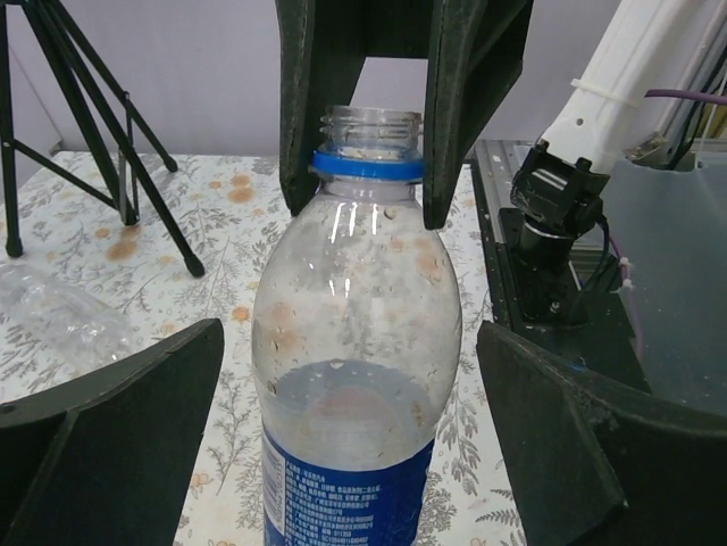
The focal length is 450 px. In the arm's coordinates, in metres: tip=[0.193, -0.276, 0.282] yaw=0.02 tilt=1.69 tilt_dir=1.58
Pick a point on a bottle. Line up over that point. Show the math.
Bottle: at (357, 313)
Going straight down, the gripper lands at: (350, 331)
Offset right in the image ~ 0.004 m
Offset up in the image ~ -0.024 m (measured in the arm's xy plane; from this camera angle, the point appears above the landing spot)
Image right, in the arm's axes = (cos(yaw), sin(yaw)) = (cos(0.02), sin(0.02)) = (1.000, 0.020)
Image up, in the arm's axes = (-sin(yaw), cos(yaw)) = (-0.020, 1.000)
Move = offset right * image right + offset up * image up = 0.004 * (1.000, 0.020) + (-0.024) * (-0.020, 1.000) = (0.004, -0.024) m
Goal = tip + move = (0.193, -0.276) + (0.004, -0.024) = (0.197, -0.300) m
Length of the move = sqrt(0.004**2 + (-0.024)**2) = 0.024 m
Lined up before the move (within 0.02 m)? 0.024 >= 0.02, so no
